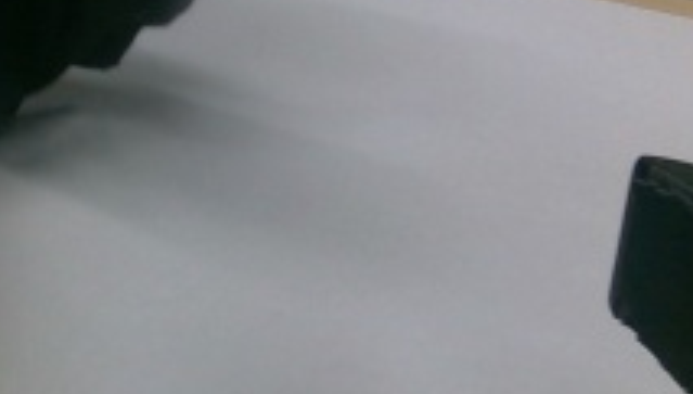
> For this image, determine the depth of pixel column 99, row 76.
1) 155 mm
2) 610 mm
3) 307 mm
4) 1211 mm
3) 307 mm
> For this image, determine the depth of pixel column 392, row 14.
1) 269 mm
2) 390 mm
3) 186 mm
2) 390 mm
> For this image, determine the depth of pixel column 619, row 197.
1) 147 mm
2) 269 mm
2) 269 mm
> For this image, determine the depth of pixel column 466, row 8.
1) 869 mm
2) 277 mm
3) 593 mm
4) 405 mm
4) 405 mm
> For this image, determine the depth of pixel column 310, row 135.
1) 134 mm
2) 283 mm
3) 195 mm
2) 283 mm
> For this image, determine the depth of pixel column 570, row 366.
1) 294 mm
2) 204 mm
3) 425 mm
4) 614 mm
2) 204 mm
